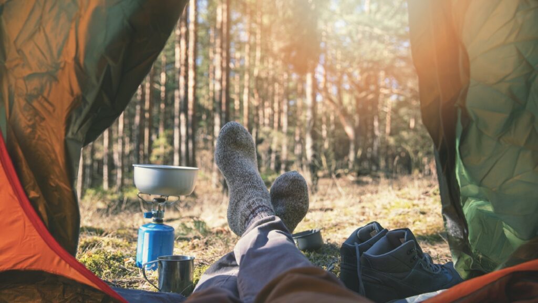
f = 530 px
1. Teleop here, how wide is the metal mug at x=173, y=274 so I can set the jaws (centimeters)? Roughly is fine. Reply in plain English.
The span of the metal mug at x=173, y=274 from edge to edge is 8cm.
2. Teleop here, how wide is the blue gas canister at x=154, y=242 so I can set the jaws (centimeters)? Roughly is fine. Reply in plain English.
The span of the blue gas canister at x=154, y=242 from edge to edge is 11cm.
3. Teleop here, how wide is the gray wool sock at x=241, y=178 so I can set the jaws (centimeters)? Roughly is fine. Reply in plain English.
The span of the gray wool sock at x=241, y=178 from edge to edge is 8cm.
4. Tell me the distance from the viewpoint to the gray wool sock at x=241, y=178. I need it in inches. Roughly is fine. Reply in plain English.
The distance from the camera to the gray wool sock at x=241, y=178 is 52in.
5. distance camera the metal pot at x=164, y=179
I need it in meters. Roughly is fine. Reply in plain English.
The range from the camera to the metal pot at x=164, y=179 is 1.52m.
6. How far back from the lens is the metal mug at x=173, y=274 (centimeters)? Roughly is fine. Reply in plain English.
In camera coordinates, the metal mug at x=173, y=274 has a depth of 119cm.
